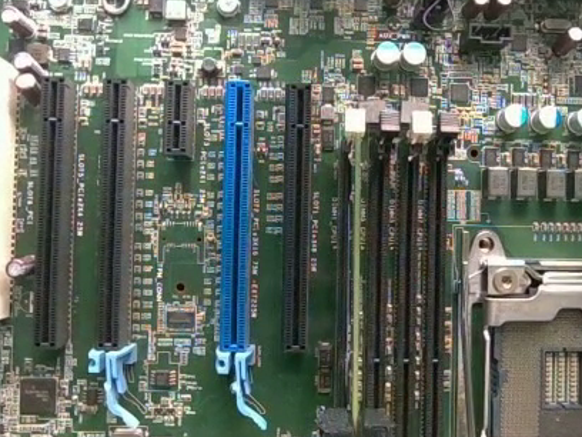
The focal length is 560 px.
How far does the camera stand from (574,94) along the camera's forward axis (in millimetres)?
199

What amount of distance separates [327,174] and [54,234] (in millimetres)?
94

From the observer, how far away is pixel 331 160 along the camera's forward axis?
199 mm

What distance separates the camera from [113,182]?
0.193m

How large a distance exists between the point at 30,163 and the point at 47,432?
0.093m

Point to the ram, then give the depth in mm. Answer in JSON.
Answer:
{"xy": [353, 283], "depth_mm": 194}

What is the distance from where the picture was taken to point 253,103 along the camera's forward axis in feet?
0.653

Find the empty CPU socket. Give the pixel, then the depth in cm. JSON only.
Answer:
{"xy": [564, 369], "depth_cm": 19.4}

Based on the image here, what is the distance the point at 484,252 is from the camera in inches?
7.76

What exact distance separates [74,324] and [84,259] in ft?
0.075

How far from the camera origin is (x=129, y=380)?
0.648 ft

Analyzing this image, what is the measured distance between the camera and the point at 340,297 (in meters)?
0.196

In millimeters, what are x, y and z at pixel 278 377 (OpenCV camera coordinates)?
(-4, 56, 197)

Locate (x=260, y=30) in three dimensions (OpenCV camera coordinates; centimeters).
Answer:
(-1.1, -6.7, 20.1)

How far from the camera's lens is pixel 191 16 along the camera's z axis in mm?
202

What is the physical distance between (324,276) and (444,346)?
49 mm
